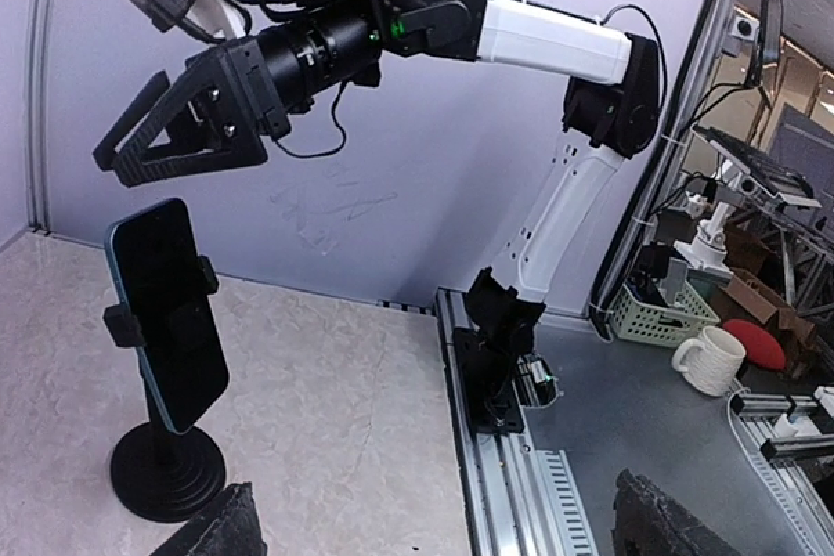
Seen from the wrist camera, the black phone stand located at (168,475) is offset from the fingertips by 9.4 inches left.
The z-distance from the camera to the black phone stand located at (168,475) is 14.6 inches.
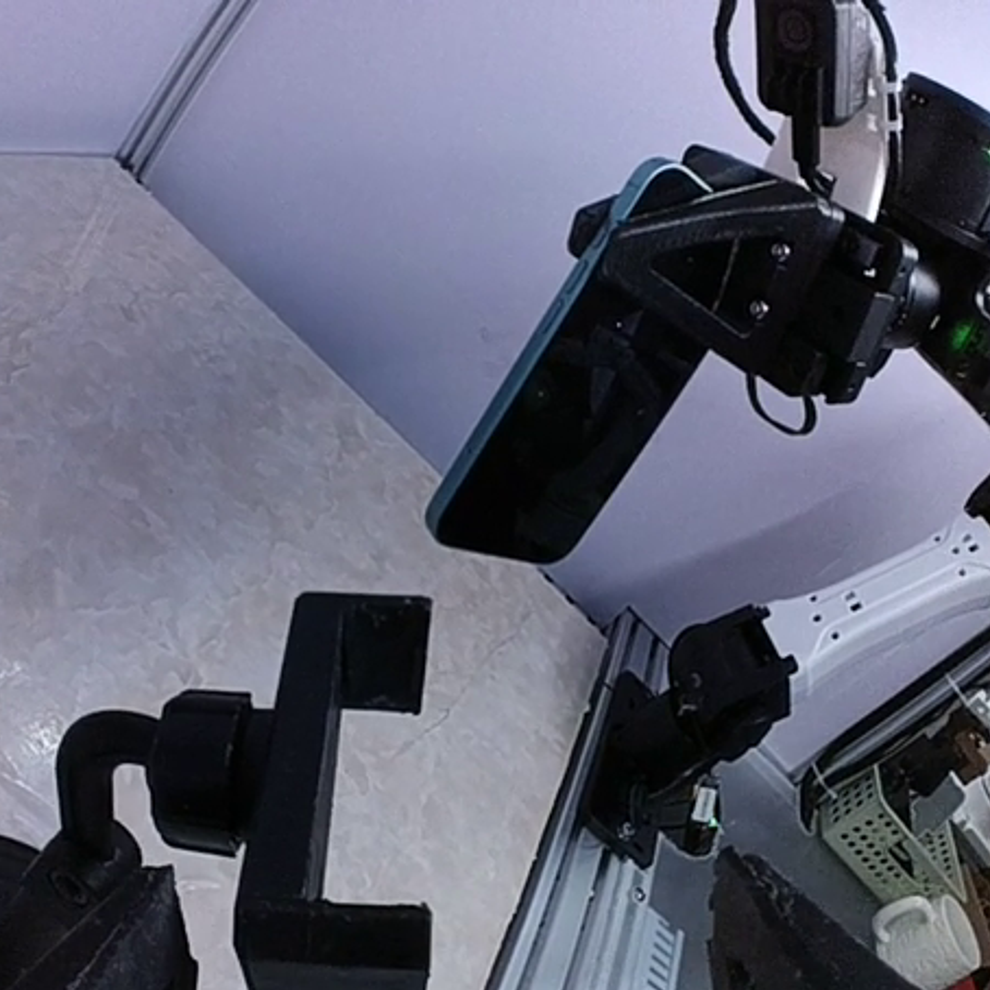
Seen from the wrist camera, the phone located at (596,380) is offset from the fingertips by 1.9 inches right.
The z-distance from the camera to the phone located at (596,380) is 9.4 inches.
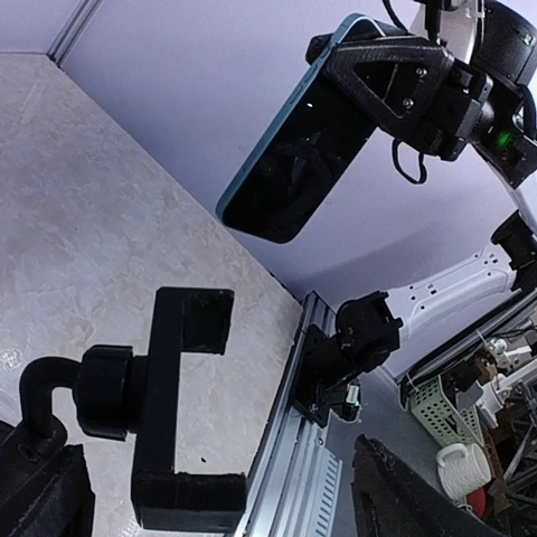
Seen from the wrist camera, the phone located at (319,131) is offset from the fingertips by 2.2 inches right.
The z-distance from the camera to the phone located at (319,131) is 8.1 inches.
